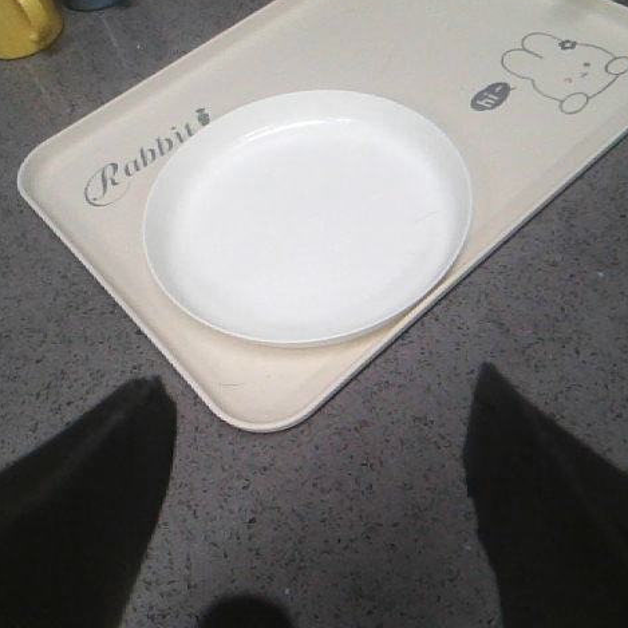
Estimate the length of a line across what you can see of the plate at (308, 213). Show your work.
Real size ≈ 18.1 cm
Edge pixels: (145, 218), (470, 218)
Size in the image = 470 − 145 = 325 px
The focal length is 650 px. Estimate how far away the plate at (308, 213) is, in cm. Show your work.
Distance from the camera = focal length × real size ÷ size in the image = 650 × 18.1 ÷ 325 = 36.2 cm
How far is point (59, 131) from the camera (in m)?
0.459
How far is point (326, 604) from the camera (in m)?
0.267
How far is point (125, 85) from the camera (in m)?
0.482
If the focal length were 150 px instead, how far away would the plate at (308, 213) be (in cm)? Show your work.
Distance from the camera = focal length × real size ÷ size in the image = 150 × 18.1 ÷ 325 = 8.4 cm
